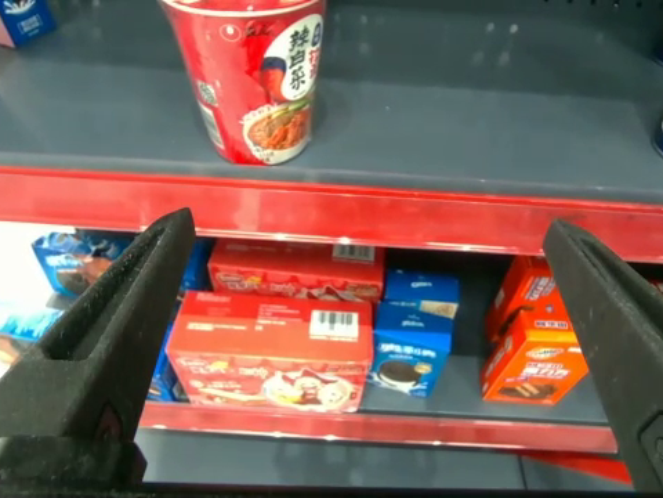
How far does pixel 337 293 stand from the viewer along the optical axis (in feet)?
1.939

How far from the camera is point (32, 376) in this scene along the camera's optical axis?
0.076 m

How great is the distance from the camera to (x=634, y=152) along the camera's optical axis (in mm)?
336

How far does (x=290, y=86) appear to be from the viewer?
0.902 ft

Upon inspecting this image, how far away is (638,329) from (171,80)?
37.6 centimetres

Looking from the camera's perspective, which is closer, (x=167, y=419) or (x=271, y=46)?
(x=271, y=46)

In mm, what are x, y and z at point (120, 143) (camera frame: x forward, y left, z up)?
(320, 148, 74)

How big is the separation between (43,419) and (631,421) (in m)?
0.106

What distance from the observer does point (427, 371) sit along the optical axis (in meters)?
0.586

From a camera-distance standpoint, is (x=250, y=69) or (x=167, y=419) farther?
(x=167, y=419)

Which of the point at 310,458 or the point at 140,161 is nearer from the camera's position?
the point at 140,161

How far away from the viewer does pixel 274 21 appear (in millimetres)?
236

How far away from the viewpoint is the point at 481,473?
2.851ft

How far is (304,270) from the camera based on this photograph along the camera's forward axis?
1.908ft

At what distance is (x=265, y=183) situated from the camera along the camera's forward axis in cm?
28.7

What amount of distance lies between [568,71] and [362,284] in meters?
0.318

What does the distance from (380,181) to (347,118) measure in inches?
2.76

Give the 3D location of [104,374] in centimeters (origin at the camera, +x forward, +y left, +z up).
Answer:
(7.9, 4.0, -2.2)

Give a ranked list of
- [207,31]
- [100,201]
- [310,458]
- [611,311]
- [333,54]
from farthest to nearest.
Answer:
[310,458], [333,54], [100,201], [207,31], [611,311]

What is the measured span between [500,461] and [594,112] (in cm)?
76.3

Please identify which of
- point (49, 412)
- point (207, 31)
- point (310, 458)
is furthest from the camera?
point (310, 458)

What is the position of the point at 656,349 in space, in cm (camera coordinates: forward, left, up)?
(8.3, -6.0, -1.9)

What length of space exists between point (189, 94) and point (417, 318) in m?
0.365
